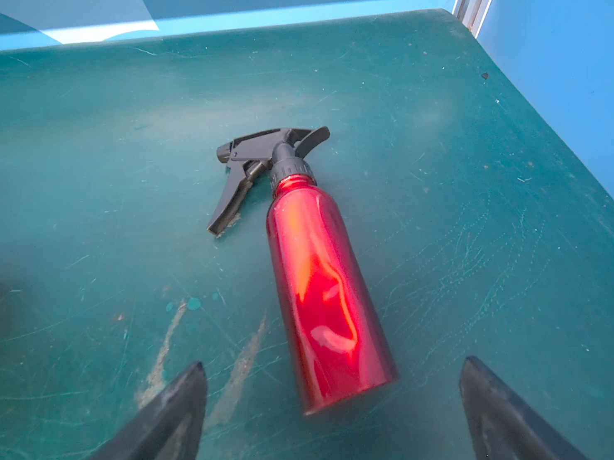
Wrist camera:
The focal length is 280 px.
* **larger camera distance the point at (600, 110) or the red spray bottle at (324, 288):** point at (600, 110)
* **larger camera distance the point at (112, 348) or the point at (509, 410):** point at (112, 348)
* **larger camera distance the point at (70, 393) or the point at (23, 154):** point at (23, 154)
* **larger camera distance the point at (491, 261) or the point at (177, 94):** point at (177, 94)
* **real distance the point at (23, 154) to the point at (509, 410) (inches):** 14.4
